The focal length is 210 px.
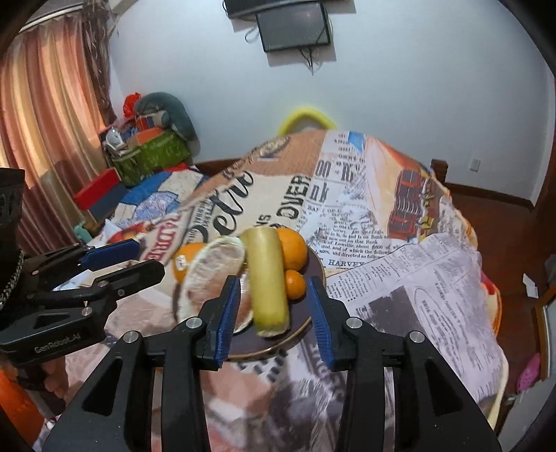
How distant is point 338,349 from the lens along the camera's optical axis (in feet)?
0.209

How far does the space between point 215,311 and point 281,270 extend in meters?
0.133

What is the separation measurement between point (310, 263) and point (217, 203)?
0.248 metres

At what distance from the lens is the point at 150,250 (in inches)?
13.62

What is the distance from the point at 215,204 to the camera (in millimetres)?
426

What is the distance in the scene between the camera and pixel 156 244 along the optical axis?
0.360 metres

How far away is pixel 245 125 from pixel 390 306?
1487mm

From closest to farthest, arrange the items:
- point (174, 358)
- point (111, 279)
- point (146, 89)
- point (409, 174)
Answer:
point (174, 358), point (111, 279), point (409, 174), point (146, 89)

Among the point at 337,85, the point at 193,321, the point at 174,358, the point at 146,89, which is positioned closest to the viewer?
the point at 174,358

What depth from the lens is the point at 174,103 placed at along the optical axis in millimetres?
1286

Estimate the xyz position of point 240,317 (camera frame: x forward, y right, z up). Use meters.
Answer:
(0.217, -0.033, -0.093)

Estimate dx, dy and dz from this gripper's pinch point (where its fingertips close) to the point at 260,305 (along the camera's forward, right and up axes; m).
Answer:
(0.070, -0.011, -0.035)

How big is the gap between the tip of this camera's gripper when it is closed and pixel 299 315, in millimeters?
100

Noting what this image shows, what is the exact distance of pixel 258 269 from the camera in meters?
0.213

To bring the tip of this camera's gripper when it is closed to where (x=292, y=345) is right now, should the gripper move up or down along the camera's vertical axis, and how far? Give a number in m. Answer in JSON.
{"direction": "down", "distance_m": 0.082}

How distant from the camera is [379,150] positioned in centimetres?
47.9

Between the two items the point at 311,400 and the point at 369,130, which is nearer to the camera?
the point at 311,400

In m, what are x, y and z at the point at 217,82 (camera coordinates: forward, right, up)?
(1.212, -0.381, 1.037)

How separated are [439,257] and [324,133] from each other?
1.468ft

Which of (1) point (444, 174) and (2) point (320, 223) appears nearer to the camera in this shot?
(2) point (320, 223)

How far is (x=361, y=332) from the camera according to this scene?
0.067 meters

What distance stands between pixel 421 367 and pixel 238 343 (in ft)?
0.631

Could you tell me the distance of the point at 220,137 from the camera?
1.519m

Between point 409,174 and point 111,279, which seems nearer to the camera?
point 111,279

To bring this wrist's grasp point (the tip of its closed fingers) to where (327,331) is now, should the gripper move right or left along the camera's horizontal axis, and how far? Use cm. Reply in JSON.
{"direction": "right", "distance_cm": 2.0}

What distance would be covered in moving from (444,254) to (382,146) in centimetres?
36.0

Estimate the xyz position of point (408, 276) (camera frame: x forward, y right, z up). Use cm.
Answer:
(22.9, 17.4, -5.9)
